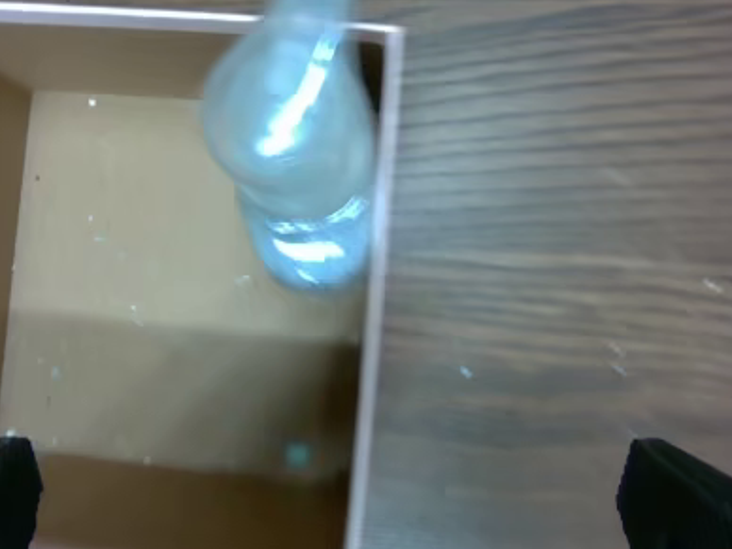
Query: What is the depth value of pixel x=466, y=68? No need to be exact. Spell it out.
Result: Thirty centimetres.
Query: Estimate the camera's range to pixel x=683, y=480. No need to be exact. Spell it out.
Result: Eight centimetres.
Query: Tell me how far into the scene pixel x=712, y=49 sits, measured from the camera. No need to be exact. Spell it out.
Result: Thirty centimetres.
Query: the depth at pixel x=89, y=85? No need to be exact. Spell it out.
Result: Twenty-eight centimetres.
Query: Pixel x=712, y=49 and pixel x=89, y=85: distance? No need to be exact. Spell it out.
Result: Thirty centimetres.
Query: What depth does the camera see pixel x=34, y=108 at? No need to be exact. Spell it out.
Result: Thirty centimetres.
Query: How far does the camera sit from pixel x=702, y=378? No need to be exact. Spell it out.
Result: Thirty centimetres.
